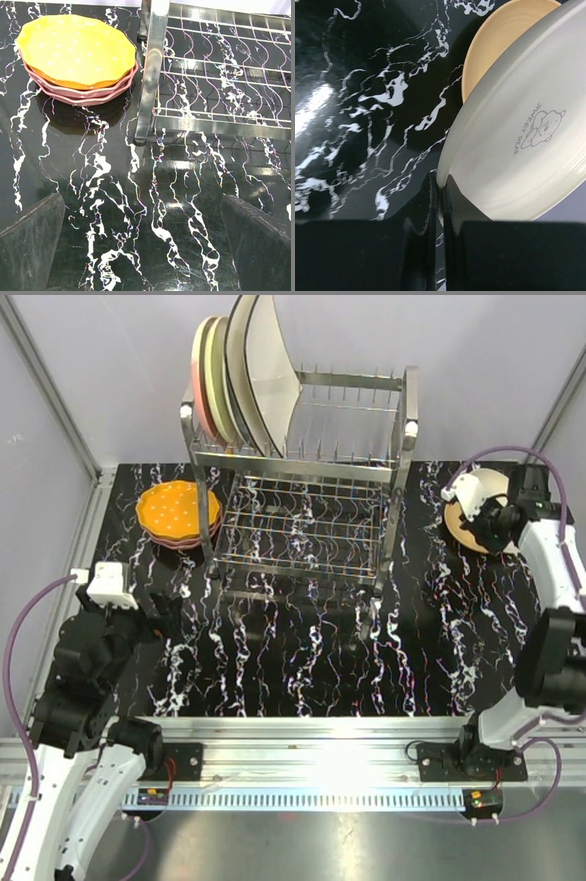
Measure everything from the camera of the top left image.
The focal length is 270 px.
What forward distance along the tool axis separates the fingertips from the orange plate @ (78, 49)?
380 mm
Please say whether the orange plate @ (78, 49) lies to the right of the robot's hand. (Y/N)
N
